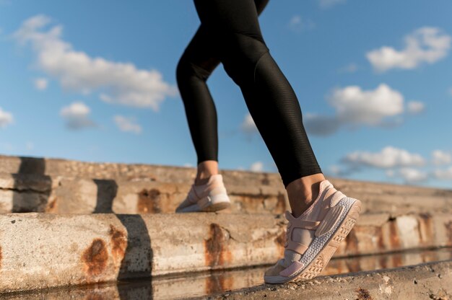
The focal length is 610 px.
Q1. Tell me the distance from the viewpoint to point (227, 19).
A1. Roughly 1.28 m from the viewpoint.

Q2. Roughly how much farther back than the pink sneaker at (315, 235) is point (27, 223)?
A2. About 0.21 m.

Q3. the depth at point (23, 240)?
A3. Looks like 1.39 m.

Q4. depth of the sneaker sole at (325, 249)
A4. Depth: 1.19 m.

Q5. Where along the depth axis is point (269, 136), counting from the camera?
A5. Looks like 1.23 m.

